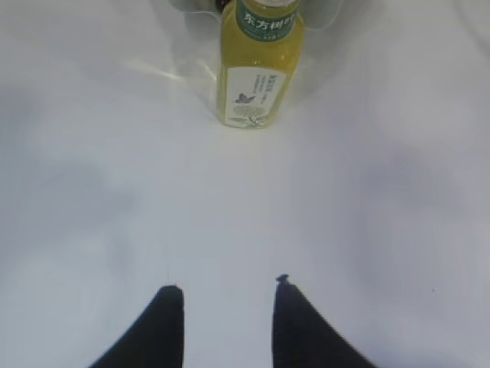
In the gripper's own coordinates, how far up or down is the bottle at x=260, y=62 from its approach axis (m)? Just the number. Use signs: + is down.

-0.048

How far forward of the tool tip is the bottle at x=260, y=62, along the tool axis (m)? Just the number.

0.237

Work out how far left or right the bottle at x=260, y=62 is from the claw. Answer in m. Just the number. Positive means right.

0.025

